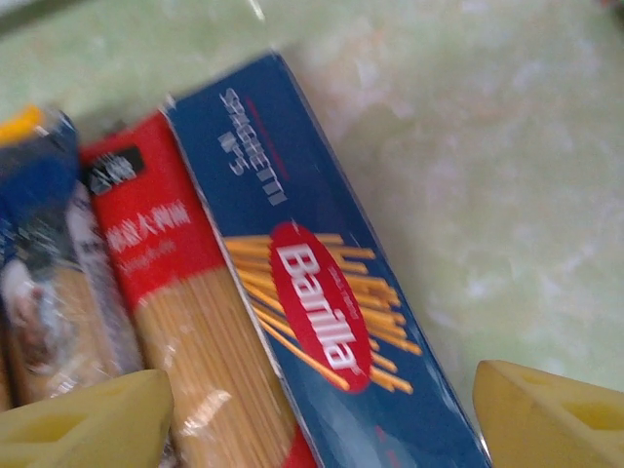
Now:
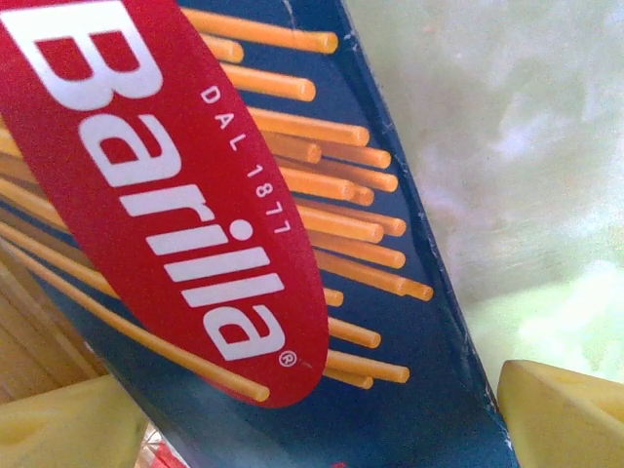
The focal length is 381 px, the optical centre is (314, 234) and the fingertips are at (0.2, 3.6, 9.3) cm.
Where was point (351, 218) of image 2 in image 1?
[381, 316]
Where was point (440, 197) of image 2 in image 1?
[439, 317]
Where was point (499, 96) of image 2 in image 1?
[464, 267]
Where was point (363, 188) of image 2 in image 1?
[385, 304]
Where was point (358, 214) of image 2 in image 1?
[384, 314]
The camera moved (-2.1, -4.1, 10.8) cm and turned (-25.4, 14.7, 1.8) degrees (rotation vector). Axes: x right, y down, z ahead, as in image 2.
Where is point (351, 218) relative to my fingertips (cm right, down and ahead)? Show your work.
In image 1: (381, 316)
Lens distortion: small
Corrected for the turn = (381, 316) rotated by (25.4, -14.7, -1.8) degrees = (281, 143)
Parallax in y = 143 - 218 = -75 px
Pixels from centre = 143 - 234 = -91 px
Depth = (focal length · move down - pixels from centre · move ahead) / parallax = (381 · (-4.1) - (-91) · 10.8) / (-75) = (-1562.1 - (-982.8)) / (-75) = -579.3 / (-75) = 7.7 cm
Right of the camera = (x - centre x) · depth / focal length = (351 - 314) · 7.7 / 381 = 0.7 cm
Down from the camera = (y - centre y) · depth / focal length = (218 - 234) · 7.7 / 381 = -0.3 cm
Offset = (right, down, depth) - fingertips = (0.7, -0.3, 7.7) - (0.2, 3.6, 9.3) = (0.5, -3.9, -1.6) cm
Between the fingers? no
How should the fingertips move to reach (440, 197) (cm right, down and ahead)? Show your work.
In image 1: (439, 317)
Lens distortion: small
Corrected for the turn = (439, 317) rotated by (25.4, -14.7, -1.8) degrees = (336, 142)
Parallax in x = 336 - 440 = -104 px
Pixels from centre = 336 - 314 = 22 px
Depth = (focal length · move right - pixels from centre · move ahead) / parallax = (381 · (-2.1) - 22 · 10.8) / (-104) = (-800.1 - 237.6) / (-104) = -1037.7 / (-104) = 10.0 cm
Right of the camera = (x - centre x) · depth / focal length = (440 - 314) · 10.0 / 381 = 3.3 cm
Down from the camera = (y - centre y) · depth / focal length = (197 - 234) · 10.0 / 381 = -1.0 cm
Offset = (right, down, depth) - fingertips = (3.3, -1.0, 10.0) - (0.2, 3.6, 9.3) = (3.1, -4.6, 0.7) cm
Between the fingers? no
